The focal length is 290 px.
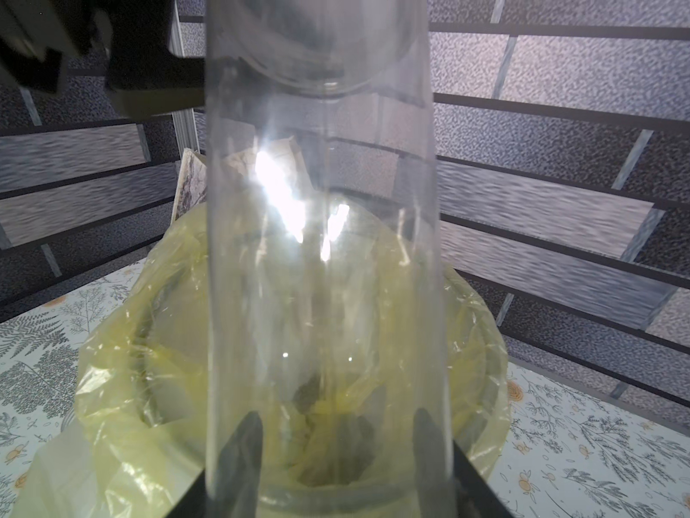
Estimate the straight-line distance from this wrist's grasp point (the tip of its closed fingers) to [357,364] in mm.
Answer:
45

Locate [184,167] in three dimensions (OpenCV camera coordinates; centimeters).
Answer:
(-24.1, -12.7, 42.6)

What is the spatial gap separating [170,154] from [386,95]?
824 millimetres

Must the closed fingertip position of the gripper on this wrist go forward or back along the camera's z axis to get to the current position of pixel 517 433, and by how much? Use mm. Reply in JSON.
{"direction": "forward", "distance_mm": 340}

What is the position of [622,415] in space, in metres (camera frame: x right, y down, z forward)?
(0.440, 0.233, 0.475)

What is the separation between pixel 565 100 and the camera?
410 millimetres

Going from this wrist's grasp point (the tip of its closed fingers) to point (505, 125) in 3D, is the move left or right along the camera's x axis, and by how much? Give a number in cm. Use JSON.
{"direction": "right", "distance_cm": 24.5}

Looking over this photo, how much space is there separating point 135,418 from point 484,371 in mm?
187

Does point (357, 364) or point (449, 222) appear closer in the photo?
point (357, 364)

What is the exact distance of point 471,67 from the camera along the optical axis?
44.1cm

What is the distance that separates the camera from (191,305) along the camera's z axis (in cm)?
20.9

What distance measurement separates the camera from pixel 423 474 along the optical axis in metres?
0.073

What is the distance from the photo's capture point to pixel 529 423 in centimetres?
45.1

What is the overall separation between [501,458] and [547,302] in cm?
26.0

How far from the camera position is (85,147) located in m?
0.567

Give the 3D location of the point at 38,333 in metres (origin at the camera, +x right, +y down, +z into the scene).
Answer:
(-0.538, 0.122, 0.484)

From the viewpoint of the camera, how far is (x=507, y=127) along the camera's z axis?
0.451 metres

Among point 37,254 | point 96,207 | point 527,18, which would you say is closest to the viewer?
point 527,18

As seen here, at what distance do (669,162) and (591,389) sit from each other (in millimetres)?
360

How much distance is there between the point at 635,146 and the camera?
15.62 inches

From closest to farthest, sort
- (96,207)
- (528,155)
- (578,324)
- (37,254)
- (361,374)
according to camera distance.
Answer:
(361,374) < (528,155) < (578,324) < (37,254) < (96,207)

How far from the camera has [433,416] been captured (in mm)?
94

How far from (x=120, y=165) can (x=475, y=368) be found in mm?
784

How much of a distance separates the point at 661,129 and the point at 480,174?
0.207 meters

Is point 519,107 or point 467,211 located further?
point 467,211

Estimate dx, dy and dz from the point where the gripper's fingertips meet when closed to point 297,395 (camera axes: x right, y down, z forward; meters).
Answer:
(-0.007, -0.026, -0.037)

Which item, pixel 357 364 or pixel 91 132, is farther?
pixel 91 132
